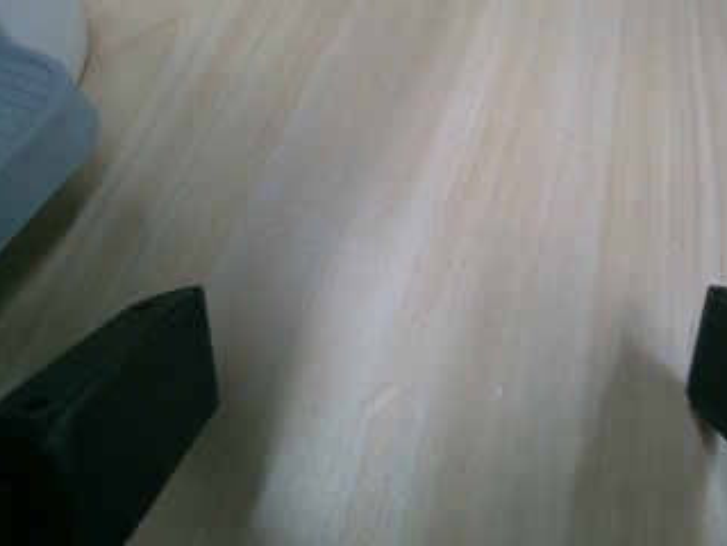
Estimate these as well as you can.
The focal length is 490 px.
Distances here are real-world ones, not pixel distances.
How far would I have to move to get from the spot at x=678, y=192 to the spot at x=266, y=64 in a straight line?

Approximately 4 in.

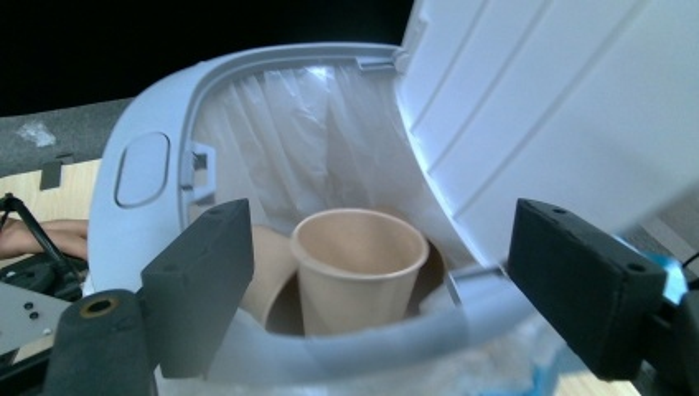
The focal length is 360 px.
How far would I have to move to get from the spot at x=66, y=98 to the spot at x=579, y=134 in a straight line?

Approximately 66 in.

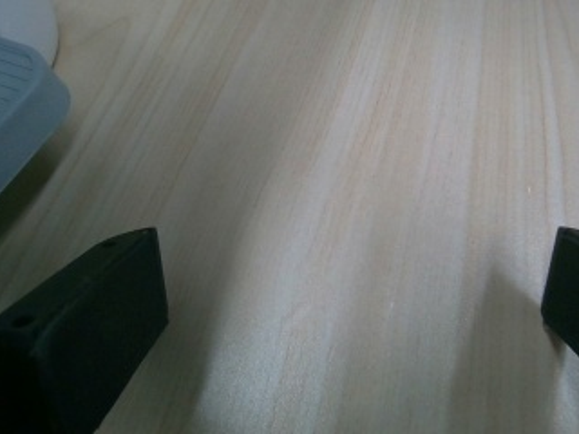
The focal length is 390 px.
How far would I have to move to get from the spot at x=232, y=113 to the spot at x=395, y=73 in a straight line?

Approximately 2 in.

